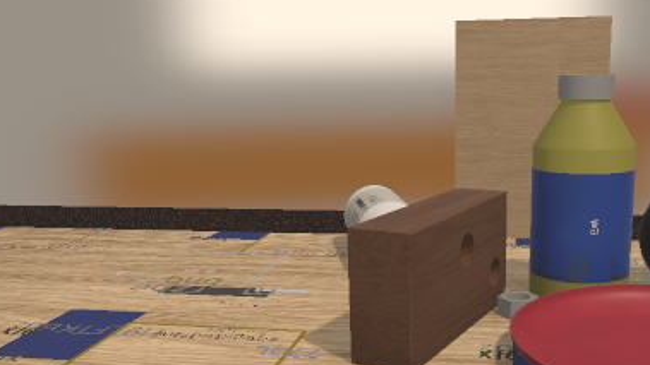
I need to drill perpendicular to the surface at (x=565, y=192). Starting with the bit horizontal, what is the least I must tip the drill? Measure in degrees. 0
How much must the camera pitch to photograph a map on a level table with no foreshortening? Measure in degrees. 82
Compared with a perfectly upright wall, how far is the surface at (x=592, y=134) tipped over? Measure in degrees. 32
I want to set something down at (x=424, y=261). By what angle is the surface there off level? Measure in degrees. 90
